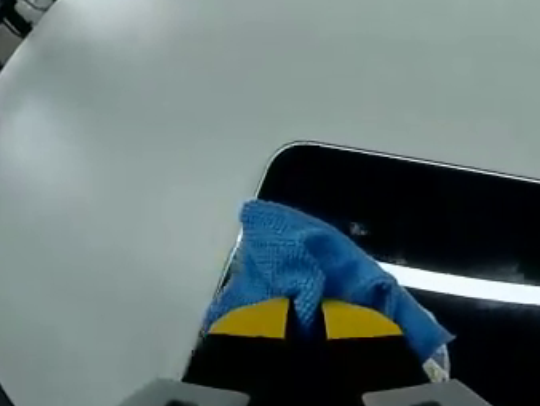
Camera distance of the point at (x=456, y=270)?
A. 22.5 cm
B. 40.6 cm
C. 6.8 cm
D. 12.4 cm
D.
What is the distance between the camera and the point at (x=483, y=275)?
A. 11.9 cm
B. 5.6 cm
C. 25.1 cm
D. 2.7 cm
A.
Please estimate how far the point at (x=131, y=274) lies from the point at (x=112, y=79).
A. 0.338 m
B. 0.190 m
B.
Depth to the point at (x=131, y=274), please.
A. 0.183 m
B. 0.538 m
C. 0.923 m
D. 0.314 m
A.
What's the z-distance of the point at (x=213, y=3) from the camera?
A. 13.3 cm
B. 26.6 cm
B.
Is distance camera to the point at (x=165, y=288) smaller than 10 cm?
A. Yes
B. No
B.
